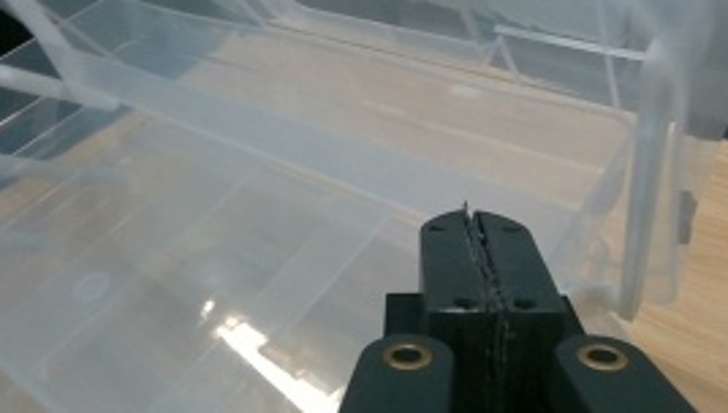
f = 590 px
**Question:** Which is nearest the camera out of the spot at (550, 330) and the spot at (723, 248)? Reply in plain English.
**Answer:** the spot at (550, 330)

**Question:** How much farther than the spot at (609, 408) is the spot at (669, 316) from the camera? I need it in cm. Reply in plain English.
**Answer:** Something like 26.2 cm.

**Question:** depth of the spot at (726, 248)
I need it in cm. Reply in plain English.
**Answer:** 34.7 cm from the camera.

**Question:** Let me know the depth of the spot at (675, 346). I need it in cm. Reply in plain English.
**Answer:** The camera is 30.9 cm from the spot at (675, 346).

**Question:** Roughly how far is the spot at (675, 346) from the spot at (723, 248) in the actual scene? I need it in cm. Reply in plain English.
**Answer:** Roughly 8.3 cm.

**Question:** How distant is the spot at (550, 330) from the spot at (726, 248)? I need it in cm. Reply in plain English.
**Answer:** Best guess: 33.4 cm.

